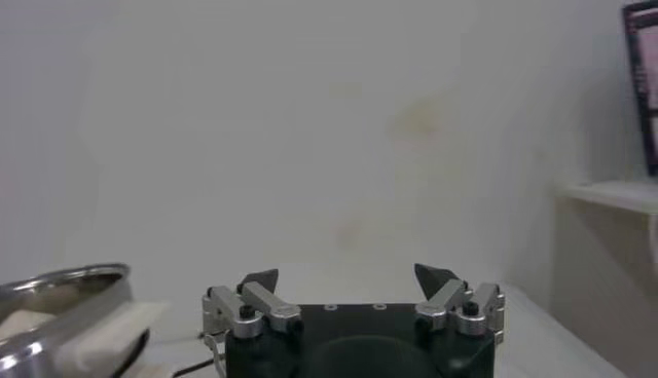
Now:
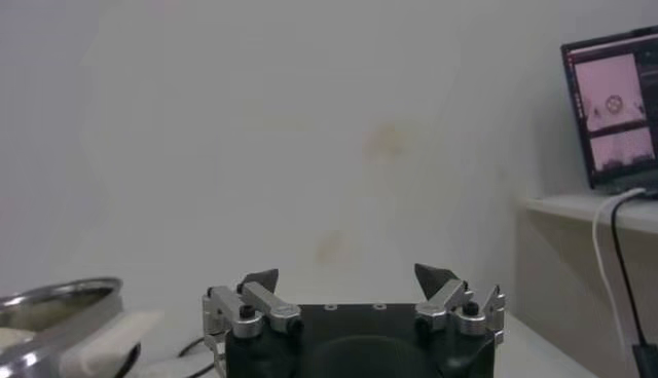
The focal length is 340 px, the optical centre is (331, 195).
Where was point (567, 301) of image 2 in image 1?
[610, 298]
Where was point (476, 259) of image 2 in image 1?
[508, 250]
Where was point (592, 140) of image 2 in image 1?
[654, 119]
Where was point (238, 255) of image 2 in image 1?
[255, 240]
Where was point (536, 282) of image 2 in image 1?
[575, 277]
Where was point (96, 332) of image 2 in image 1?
[95, 324]
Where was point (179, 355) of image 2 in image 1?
[198, 338]
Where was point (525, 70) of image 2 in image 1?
[575, 39]
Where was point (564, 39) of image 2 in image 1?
[627, 0]
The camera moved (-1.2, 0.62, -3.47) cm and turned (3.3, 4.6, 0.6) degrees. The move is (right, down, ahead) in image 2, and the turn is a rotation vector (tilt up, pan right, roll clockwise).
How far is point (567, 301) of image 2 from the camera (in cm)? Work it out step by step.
Match in image 1: (610, 298)
Lens distortion: small
Without the rotation = (610, 298) rotated by (-3.3, -4.6, -0.6) degrees = (573, 310)
Shift in y = 310 - 301 = 9 px, too small to triangulate
Estimated depth: about 70.0 cm
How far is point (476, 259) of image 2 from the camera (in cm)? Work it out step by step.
Match in image 1: (508, 250)
Lens distortion: small
Without the rotation = (508, 250) rotated by (-3.3, -4.6, -0.6) degrees = (477, 266)
Shift in y = 266 - 259 = 7 px, too small to triangulate
Estimated depth: about 67.8 cm
